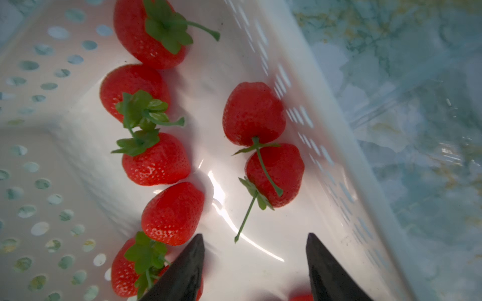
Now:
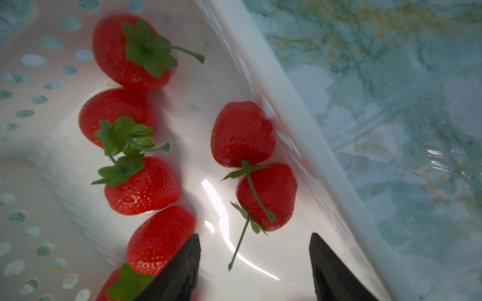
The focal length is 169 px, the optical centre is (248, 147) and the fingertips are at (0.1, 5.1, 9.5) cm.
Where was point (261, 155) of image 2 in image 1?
[271, 134]
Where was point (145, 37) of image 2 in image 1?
[164, 12]
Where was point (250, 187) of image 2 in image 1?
[259, 162]
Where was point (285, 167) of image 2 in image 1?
[293, 147]
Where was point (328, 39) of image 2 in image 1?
[346, 15]
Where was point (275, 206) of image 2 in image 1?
[282, 181]
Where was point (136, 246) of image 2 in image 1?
[150, 215]
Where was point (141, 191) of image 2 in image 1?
[156, 163]
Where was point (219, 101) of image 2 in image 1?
[229, 83]
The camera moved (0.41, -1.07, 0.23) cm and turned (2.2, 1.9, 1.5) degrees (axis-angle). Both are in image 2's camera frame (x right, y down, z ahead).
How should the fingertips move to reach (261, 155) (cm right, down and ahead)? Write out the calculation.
Match in image 1: (271, 134)
Lens distortion: small, but non-square pixels can throw off triangulation
Depth by eye ≈ 10.5 cm
Right of the camera = (x - centre x) · depth / focal length = (261 - 248) · 10.5 / 169 = 0.8 cm
Down from the camera = (y - centre y) · depth / focal length = (155 - 147) · 10.5 / 169 = 0.5 cm
From the fingertips = (right, down, depth) - fingertips = (0.8, 0.5, 10.5) - (0.1, 5.1, 9.5) = (0.7, -4.6, 1.0) cm
Would the fingertips close on that exact spot? no
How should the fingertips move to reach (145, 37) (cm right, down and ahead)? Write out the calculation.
Match in image 1: (164, 12)
Lens distortion: small
With the camera's turn undone = (164, 12) rotated by (-2.2, -1.9, -1.5) degrees = (156, 22)
Disparity in y = 22 - 37 = -15 px
Pixels from centre = 22 - 147 = -125 px
Depth = (focal length · move down - pixels from centre · move ahead) / disparity = (169 · (-1.07) - (-125) · 0.23) / (-15) = (-180.83 - (-28.75)) / (-15) = -152.08 / (-15) = 10.1 cm
Right of the camera ≈ -6.2 cm
Down from the camera ≈ -6.2 cm
From the fingertips = (right, down, depth) - fingertips = (-6.2, -6.2, 10.1) - (0.1, 5.1, 9.5) = (-6.3, -11.3, 0.6) cm
Would the fingertips close on that exact spot? no
